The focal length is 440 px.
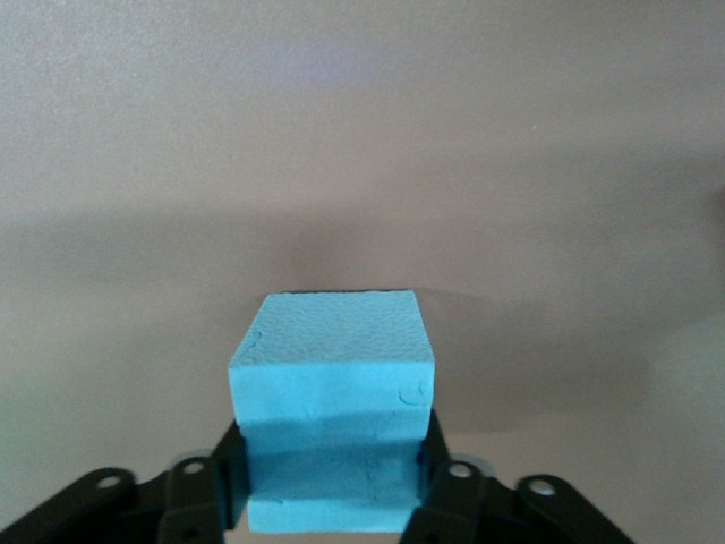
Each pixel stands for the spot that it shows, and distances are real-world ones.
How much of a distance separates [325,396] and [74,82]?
13.9 cm

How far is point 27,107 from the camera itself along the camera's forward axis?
0.511ft

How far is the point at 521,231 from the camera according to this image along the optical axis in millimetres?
172

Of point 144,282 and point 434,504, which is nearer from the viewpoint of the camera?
point 434,504

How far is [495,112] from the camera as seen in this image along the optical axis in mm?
155

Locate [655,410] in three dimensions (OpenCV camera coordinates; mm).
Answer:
(136, 63, 204)

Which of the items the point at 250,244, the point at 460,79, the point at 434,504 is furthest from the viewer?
the point at 250,244

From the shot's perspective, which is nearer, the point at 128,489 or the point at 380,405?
the point at 128,489

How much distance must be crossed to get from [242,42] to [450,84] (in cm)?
7.2

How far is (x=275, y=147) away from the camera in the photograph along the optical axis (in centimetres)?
16.0

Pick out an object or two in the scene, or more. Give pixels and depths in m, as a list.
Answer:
- light blue block (333, 384): 0.128 m

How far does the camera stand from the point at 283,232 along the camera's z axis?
0.565 ft

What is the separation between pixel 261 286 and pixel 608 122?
14.5 centimetres

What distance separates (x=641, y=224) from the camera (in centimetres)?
17.1

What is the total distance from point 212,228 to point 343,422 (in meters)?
0.092

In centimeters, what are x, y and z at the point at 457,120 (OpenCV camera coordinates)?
(3.3, -5.6, 15.7)

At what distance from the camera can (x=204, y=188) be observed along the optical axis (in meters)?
0.166

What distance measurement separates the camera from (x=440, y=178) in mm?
164
